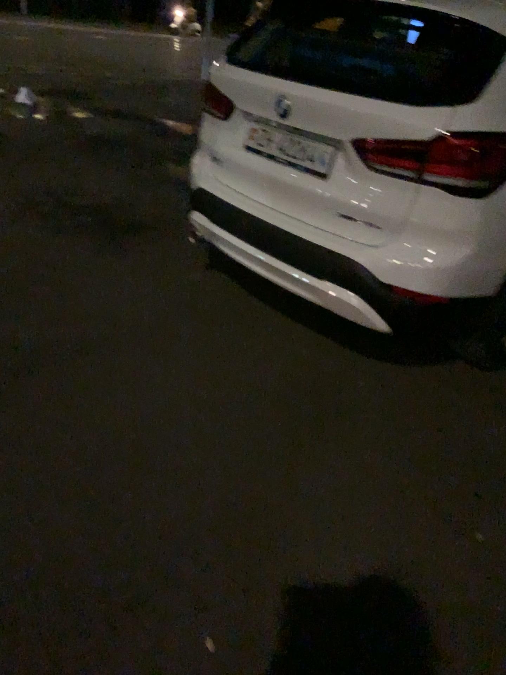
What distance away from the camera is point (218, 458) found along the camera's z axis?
6.27ft

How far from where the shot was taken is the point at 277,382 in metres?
2.36

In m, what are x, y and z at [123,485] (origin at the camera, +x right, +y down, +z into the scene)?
(-0.40, 0.48, 1.75)

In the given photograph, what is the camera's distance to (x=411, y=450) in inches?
81.9

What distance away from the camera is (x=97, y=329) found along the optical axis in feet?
8.29

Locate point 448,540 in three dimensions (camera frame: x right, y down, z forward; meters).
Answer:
(0.60, 0.64, 1.72)

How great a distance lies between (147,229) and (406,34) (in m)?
2.01

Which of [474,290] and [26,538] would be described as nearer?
[26,538]

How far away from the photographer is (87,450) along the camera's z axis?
1.86 meters

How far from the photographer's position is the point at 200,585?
4.87ft

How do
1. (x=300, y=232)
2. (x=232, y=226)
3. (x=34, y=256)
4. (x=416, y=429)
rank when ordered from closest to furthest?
(x=416, y=429), (x=300, y=232), (x=232, y=226), (x=34, y=256)

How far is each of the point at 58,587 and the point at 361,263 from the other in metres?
1.48

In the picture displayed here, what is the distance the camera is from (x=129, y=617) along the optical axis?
1.38m

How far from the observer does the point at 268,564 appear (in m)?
1.57

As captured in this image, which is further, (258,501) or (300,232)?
(300,232)

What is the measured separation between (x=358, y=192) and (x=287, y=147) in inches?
16.7

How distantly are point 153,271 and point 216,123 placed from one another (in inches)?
34.1

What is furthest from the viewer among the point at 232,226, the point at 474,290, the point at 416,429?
the point at 232,226

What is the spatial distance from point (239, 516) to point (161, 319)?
1.23 meters

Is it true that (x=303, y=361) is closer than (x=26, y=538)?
No

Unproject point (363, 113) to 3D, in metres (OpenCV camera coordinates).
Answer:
(0.40, -0.78, 2.03)

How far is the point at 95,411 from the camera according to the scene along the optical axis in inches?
80.4

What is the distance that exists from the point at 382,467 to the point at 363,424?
0.23 m
